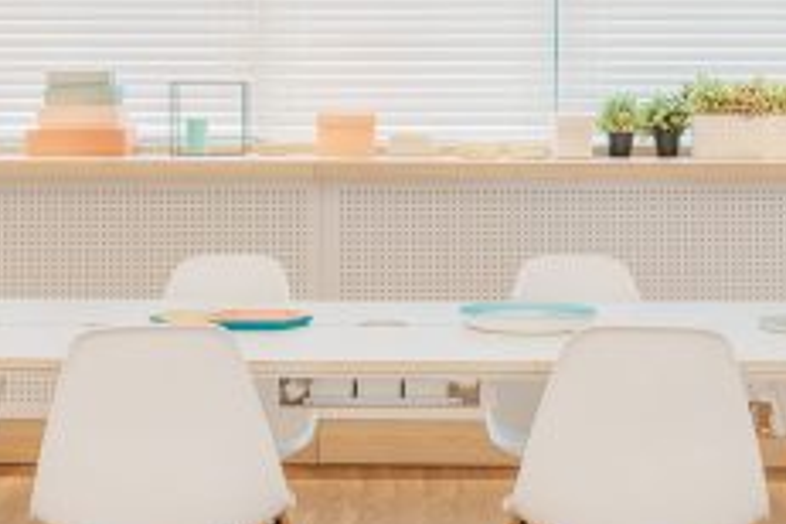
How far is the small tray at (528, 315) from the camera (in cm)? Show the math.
Endpoints: (460, 315), (595, 319)
Actual size ~ 31.9 cm
Size in pixels = sqrt((595 - 460)**2 + (319 - 315)**2) = 135 px
Focal length ~ 1490 px
Distance from the camera = focal length * actual size / size in pixels = 1490 * 31.9 / 135 = 352.1 cm
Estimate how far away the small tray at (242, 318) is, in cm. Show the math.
Endpoints: (152, 320), (312, 319)
Actual size ~ 37.4 cm
Size in pixels = sqrt((312 - 152)**2 + (320 - 319)**2) = 160 px
Distance from the camera = focal length * actual size / size in pixels = 1490 * 37.4 / 160 = 348.3 cm
